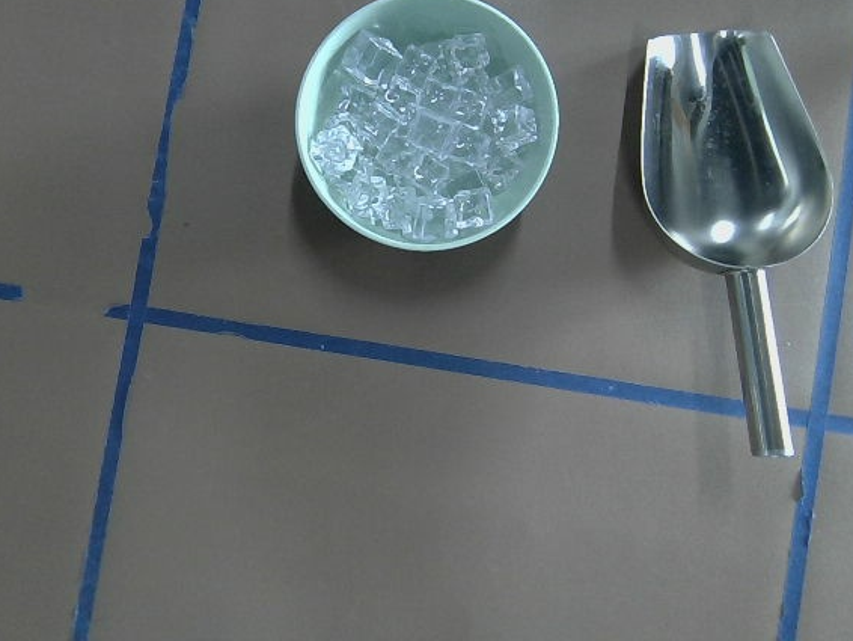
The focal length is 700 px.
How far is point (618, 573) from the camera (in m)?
0.399
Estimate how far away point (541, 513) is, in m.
0.402
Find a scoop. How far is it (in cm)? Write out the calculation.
Position in the image: (737, 187)
Endpoints: (686, 259), (830, 209)
Size in the image = sqrt((830 - 686)^2 + (259 - 209)^2) = 152 px
True size ≈ 7.9 cm
Depth = focal length * true size / size in the image = 700 * 7.9 / 152 = 36.4 cm
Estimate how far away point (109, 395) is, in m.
0.416
